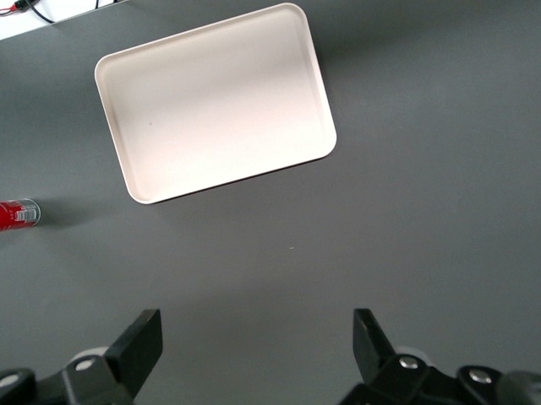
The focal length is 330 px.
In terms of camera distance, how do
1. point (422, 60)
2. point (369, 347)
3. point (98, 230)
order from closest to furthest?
point (369, 347), point (422, 60), point (98, 230)

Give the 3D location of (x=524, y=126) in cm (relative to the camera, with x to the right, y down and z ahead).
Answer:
(43.3, -13.2, 55.9)

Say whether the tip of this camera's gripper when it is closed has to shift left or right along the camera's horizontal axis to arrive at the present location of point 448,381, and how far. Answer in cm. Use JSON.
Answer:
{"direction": "right", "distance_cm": 5.9}

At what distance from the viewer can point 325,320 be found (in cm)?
59.3

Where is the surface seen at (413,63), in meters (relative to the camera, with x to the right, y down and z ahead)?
(0.239, -0.240, 0.556)

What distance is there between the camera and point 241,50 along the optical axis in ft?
1.839

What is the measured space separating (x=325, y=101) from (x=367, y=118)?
7.9 centimetres

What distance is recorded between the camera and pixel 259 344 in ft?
1.967

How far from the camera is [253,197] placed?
0.580 m

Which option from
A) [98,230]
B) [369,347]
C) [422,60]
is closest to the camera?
[369,347]

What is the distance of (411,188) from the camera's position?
57.2cm

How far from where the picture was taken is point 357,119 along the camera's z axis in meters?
0.565

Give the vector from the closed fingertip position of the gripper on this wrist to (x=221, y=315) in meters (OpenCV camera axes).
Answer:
(-0.087, 0.155, 0.442)

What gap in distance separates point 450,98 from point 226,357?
24.17 inches

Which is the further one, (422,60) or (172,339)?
(172,339)

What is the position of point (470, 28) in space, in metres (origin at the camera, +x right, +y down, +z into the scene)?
(0.333, -0.298, 0.549)

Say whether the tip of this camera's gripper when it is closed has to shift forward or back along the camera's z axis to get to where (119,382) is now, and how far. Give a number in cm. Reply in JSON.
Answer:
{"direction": "back", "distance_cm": 4.9}

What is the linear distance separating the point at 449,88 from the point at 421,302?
0.382 metres

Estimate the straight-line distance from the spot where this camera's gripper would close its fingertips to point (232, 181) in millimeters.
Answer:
437

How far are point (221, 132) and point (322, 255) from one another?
0.282 metres

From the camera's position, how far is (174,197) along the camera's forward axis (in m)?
0.580

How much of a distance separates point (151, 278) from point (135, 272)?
0.102 feet

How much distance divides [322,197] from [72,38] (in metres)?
0.521

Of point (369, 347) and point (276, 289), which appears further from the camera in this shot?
point (276, 289)

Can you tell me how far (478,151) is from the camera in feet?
1.850

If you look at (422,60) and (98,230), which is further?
(98,230)

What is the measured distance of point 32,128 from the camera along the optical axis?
1.901ft
